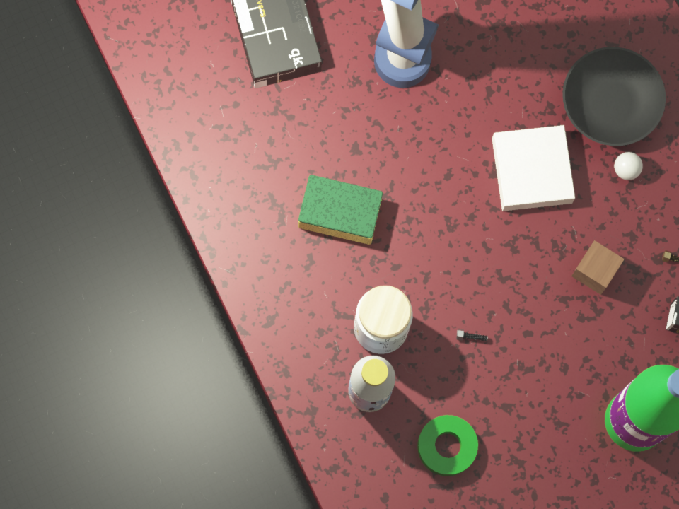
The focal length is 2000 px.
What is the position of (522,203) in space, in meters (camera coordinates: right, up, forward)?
(0.225, 0.062, 2.461)

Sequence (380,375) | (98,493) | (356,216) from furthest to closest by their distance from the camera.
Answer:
(98,493)
(356,216)
(380,375)

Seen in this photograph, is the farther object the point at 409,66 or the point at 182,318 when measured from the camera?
the point at 182,318

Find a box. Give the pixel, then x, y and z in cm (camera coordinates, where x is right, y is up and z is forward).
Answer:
(533, 167), at (24.0, 10.7, 247.1)

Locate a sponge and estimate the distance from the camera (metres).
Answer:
[339, 209], 2.440 metres

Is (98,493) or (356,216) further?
(98,493)

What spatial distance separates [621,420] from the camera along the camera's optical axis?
7.640 feet

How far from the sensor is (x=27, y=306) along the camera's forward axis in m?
3.12

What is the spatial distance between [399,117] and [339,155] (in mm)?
92

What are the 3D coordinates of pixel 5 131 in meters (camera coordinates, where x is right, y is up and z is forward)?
(-0.533, 0.197, 3.185)

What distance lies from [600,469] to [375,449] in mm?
274

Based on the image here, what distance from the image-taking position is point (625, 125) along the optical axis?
98.85 inches

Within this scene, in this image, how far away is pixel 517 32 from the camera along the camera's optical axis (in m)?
2.54

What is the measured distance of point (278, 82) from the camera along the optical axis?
2513 mm

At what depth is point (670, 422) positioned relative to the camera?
222.9 centimetres

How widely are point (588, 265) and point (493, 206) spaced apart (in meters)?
0.14

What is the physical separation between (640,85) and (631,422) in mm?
468

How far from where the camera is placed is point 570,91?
250.3 centimetres

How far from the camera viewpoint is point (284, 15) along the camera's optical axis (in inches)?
98.03
